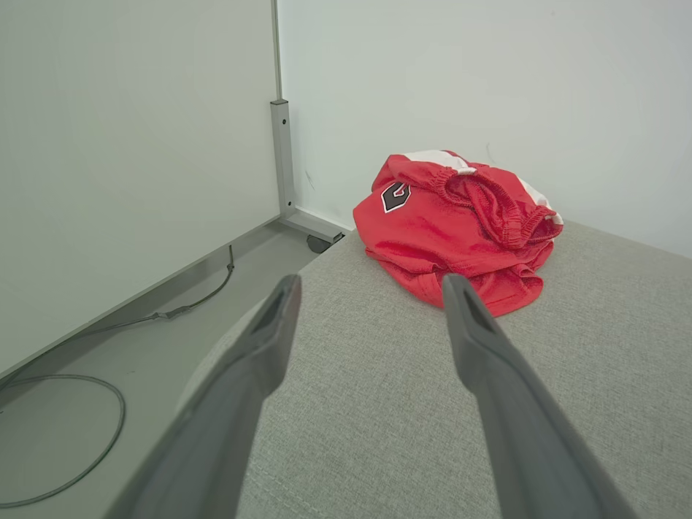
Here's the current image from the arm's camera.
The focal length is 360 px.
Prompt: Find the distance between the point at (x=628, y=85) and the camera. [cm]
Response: 48.7 centimeters

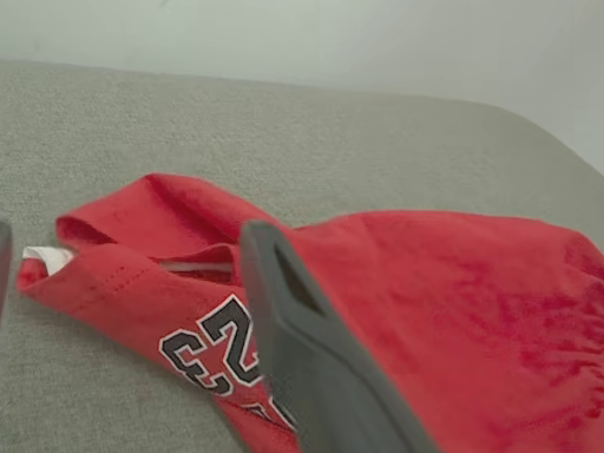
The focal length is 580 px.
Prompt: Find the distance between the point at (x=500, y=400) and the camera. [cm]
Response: 25.8 centimeters

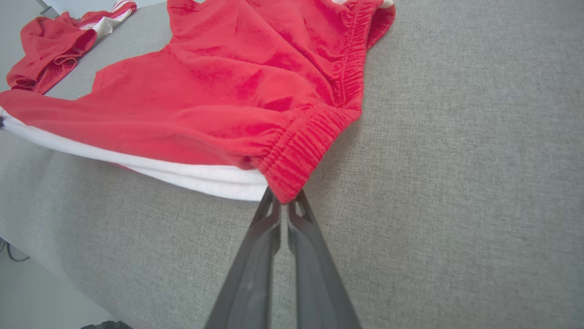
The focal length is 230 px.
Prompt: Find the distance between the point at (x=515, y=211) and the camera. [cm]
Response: 10.7 centimeters

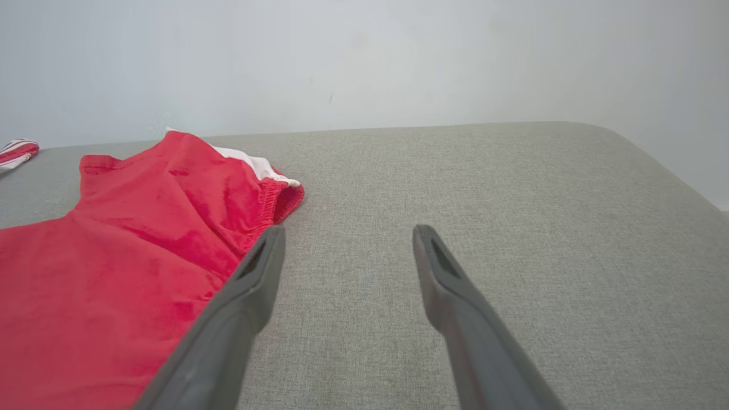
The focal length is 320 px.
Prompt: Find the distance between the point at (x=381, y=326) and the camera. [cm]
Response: 20.5 centimeters

